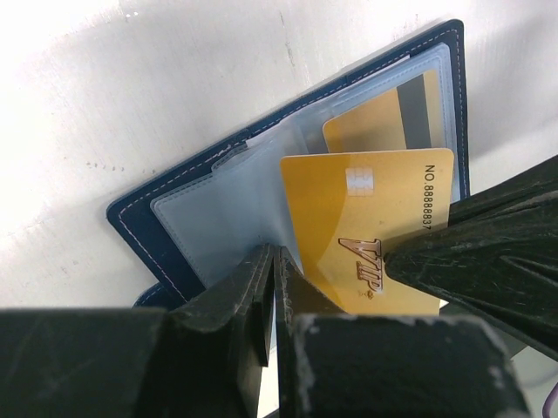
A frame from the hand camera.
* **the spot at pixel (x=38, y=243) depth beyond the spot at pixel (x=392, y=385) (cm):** 8.5
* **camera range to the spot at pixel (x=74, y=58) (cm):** 9.8
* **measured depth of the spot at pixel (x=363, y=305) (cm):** 14.7
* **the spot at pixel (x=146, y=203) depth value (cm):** 12.2
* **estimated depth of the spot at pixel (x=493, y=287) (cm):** 11.1
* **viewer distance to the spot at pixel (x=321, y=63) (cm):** 12.9
